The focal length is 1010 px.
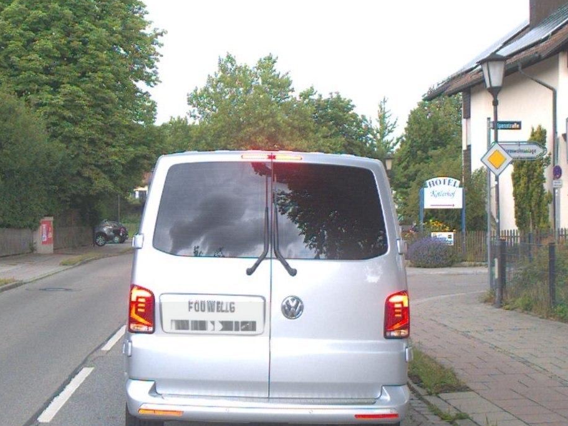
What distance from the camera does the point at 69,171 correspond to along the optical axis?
44.9 meters

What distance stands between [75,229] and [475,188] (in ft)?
67.6

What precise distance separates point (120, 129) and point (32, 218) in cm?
711

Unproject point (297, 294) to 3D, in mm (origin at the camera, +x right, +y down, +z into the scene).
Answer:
(82, 465, 6049)

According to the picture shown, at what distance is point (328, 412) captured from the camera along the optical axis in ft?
19.8

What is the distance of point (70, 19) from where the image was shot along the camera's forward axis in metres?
46.3

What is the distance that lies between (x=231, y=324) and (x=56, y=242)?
140 feet

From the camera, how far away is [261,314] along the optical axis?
605cm

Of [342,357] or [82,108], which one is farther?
[82,108]

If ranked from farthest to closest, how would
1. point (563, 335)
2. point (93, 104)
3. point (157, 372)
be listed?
point (93, 104) → point (563, 335) → point (157, 372)

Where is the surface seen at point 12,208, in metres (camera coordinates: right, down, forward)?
(-10.48, -0.19, 38.38)

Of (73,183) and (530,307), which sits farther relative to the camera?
(73,183)

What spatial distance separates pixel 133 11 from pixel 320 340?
4619 cm

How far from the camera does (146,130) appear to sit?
4807 centimetres

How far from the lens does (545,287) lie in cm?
1665

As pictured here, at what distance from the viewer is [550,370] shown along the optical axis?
10252mm

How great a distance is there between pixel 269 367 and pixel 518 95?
117 ft

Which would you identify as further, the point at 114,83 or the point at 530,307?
the point at 114,83

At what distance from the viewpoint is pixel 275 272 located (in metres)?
6.09

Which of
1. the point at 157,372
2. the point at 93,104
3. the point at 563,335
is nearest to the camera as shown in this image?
the point at 157,372

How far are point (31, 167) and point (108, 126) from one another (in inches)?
345

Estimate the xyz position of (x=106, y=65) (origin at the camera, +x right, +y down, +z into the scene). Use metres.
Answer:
(-8.30, -6.60, 46.76)

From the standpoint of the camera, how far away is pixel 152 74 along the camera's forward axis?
50.7 meters
